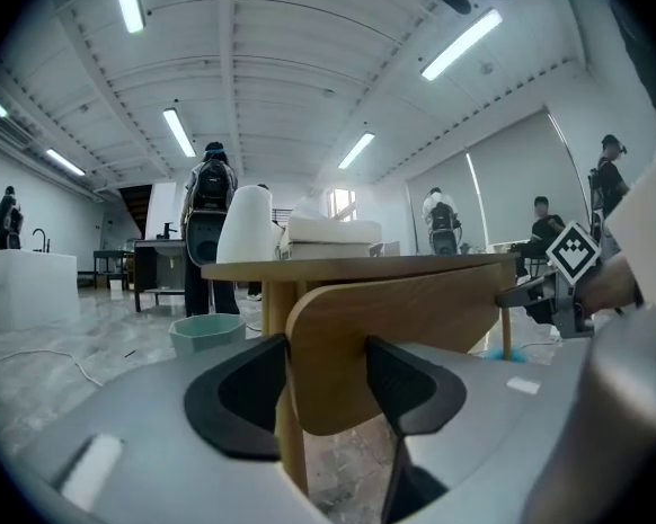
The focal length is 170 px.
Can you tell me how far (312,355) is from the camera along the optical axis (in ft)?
0.259

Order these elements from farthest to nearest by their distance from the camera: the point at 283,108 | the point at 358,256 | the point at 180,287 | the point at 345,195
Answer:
the point at 345,195 > the point at 283,108 > the point at 180,287 > the point at 358,256

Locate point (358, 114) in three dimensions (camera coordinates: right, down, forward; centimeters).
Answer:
(51.6, -242.0, 222.0)

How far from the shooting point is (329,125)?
252.8 cm

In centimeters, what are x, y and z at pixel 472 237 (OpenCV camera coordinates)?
(273.1, -44.2, 263.0)

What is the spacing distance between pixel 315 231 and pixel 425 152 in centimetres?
436.8

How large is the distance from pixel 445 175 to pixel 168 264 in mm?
4924

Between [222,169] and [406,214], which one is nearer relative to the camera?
[222,169]

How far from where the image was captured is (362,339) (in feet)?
0.294

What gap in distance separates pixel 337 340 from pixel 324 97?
10.078 feet

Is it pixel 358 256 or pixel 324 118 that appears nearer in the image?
pixel 358 256

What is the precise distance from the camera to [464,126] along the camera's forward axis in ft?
7.044

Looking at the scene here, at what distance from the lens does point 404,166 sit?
3.780 metres

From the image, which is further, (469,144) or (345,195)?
(345,195)

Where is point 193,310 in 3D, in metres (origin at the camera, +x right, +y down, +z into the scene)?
(-1.046, 0.389, 1.103)

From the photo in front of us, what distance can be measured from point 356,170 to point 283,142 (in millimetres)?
2093

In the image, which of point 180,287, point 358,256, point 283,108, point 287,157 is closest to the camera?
point 358,256

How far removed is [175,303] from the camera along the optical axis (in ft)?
5.635

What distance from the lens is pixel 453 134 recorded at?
2421 mm

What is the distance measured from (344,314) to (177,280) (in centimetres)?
221.4

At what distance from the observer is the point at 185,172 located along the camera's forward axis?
297.7 cm

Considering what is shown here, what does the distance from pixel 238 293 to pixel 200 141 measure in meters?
3.045

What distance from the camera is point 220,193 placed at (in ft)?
3.765
